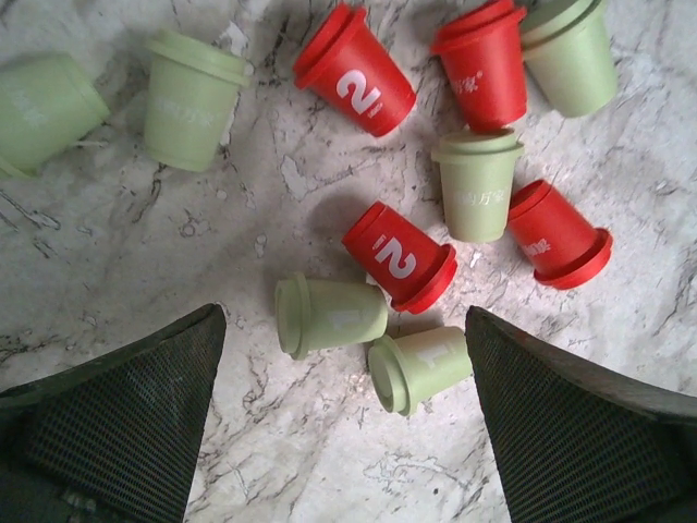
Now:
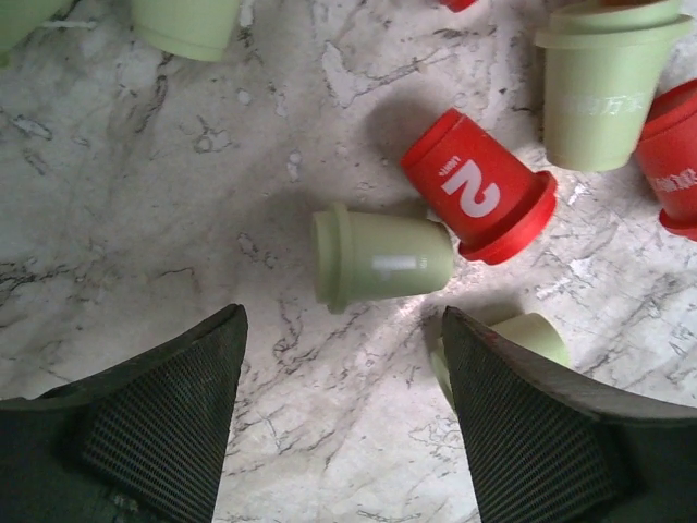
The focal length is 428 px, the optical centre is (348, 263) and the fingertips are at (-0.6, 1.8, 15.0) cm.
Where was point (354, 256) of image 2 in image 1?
[311, 311]
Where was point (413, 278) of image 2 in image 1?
[358, 328]
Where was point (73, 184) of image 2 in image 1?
[74, 265]
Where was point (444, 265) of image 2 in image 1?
[382, 317]
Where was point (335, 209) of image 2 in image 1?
[296, 276]
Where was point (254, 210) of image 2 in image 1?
[227, 281]
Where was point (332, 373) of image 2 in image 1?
[294, 419]
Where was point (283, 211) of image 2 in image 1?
[252, 282]
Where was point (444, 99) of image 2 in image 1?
[373, 194]
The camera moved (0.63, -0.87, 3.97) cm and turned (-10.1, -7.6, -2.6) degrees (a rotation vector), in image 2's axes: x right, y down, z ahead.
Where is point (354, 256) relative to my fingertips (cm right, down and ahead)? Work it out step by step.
Match in image 1: (311, 311)
Lens distortion: small
With the camera's turn undone = (311, 311) rotated by (10.1, 7.6, 2.6) degrees = (368, 235)
Shift in y = 235 - 256 = -21 px
Pixels from centre = 235 - 263 = -28 px
Depth = (focal length * move down - pixels from centre * move ahead) / shift = (428 * (-0.87) - (-28) * 3.97) / (-21) = (-372.36 - (-111.16)) / (-21) = -261.2 / (-21) = 12.4 cm
Right of the camera = (x - centre x) * depth / focal length = (354 - 348) * 12.4 / 428 = 0.2 cm
Down from the camera = (y - centre y) * depth / focal length = (256 - 263) * 12.4 / 428 = -0.2 cm
From the fingertips = (right, down, depth) - fingertips = (0.2, -0.2, 12.4) - (-0.6, 1.8, 15.0) = (0.8, -2.0, -2.6) cm
Would closing now pinch that exact spot? no
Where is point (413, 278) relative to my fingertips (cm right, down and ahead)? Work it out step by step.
Match in image 1: (358, 328)
Lens distortion: small
With the camera's turn undone = (358, 328) rotated by (10.1, 7.6, 2.6) degrees = (414, 254)
Shift in y = 254 - 278 = -24 px
Pixels from centre = 254 - 263 = -9 px
Depth = (focal length * move down - pixels from centre * move ahead) / shift = (428 * (-0.87) - (-9) * 3.97) / (-24) = (-372.36 - (-35.73)) / (-24) = -336.63 / (-24) = 14.0 cm
Right of the camera = (x - centre x) * depth / focal length = (413 - 348) * 14.0 / 428 = 2.1 cm
Down from the camera = (y - centre y) * depth / focal length = (278 - 263) * 14.0 / 428 = 0.5 cm
From the fingertips = (right, down, depth) - fingertips = (2.1, 0.5, 14.0) - (-0.6, 1.8, 15.0) = (2.7, -1.3, -1.0) cm
Would closing now pinch that exact spot? maybe
